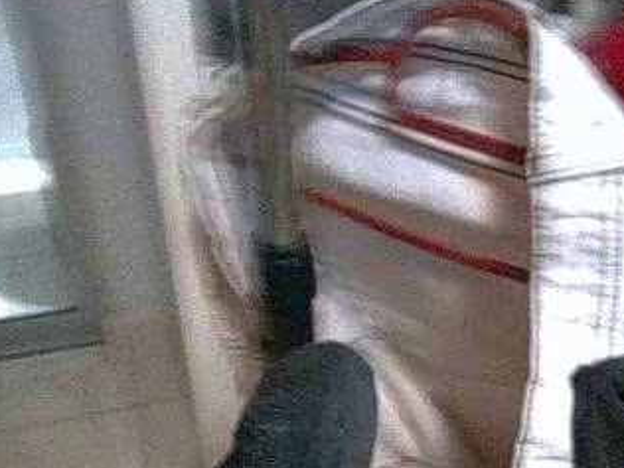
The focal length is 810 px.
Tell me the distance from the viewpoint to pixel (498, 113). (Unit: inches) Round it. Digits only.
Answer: 14
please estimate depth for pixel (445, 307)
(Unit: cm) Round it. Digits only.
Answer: 40
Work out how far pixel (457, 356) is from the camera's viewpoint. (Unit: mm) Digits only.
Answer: 411
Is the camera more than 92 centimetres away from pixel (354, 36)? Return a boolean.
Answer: False
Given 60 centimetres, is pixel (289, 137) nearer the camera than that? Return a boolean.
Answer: True
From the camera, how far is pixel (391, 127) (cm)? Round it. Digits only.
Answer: 38
